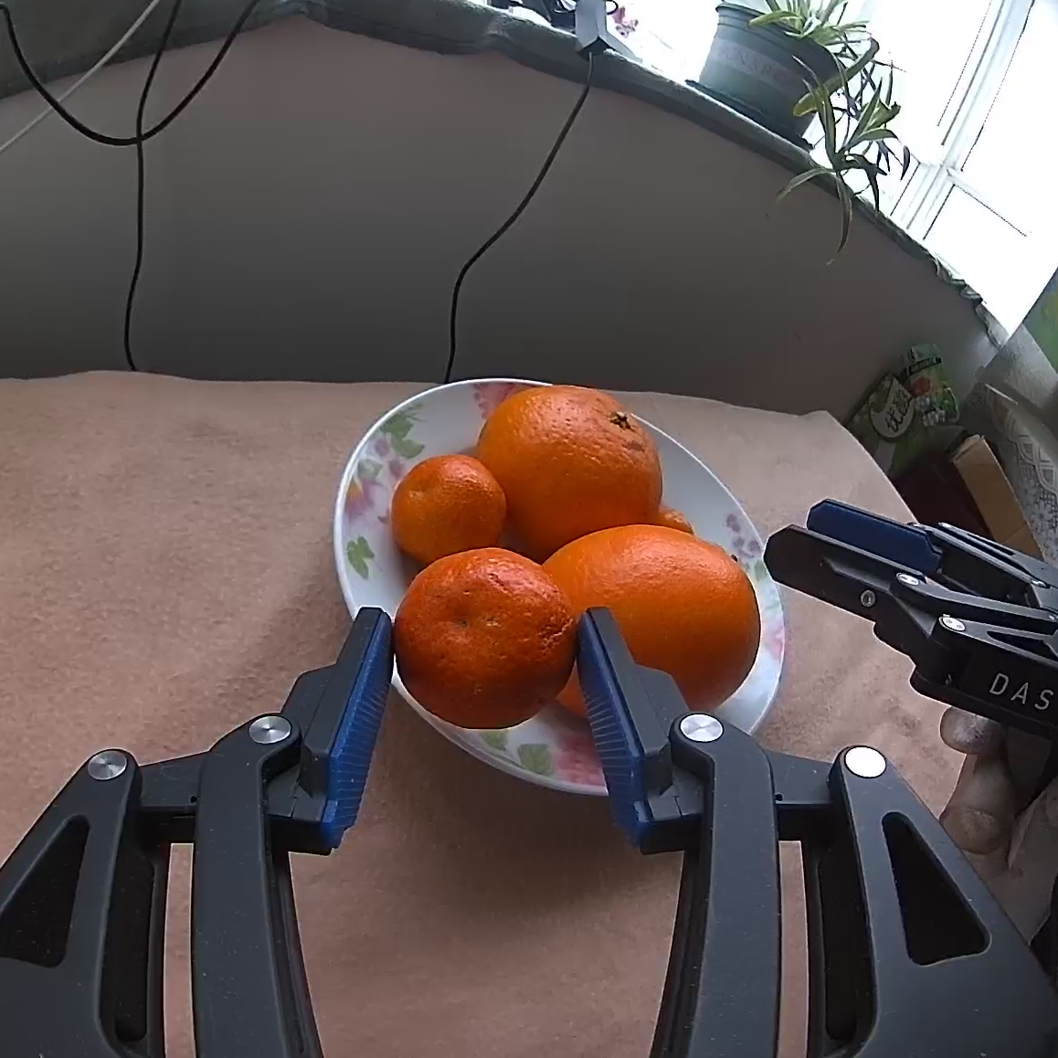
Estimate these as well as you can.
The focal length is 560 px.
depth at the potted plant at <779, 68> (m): 0.364
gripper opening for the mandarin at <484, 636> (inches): 1.5
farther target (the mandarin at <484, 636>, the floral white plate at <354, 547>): floral white plate
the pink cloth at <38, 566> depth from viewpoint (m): 0.151
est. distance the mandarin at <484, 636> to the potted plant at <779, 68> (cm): 55.8
